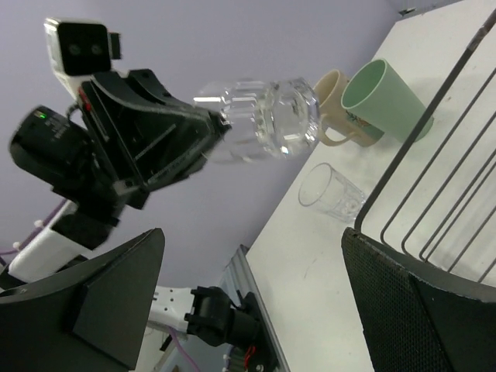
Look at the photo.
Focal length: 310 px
Suppose the arm on whichever side of the frame is closer handles the mint-green tumbler located at <387, 97>. Is that the left-side arm? Answer: no
Facing the lens head-on, would the cream cup located at <332, 97> be off to your left or right? Answer: left
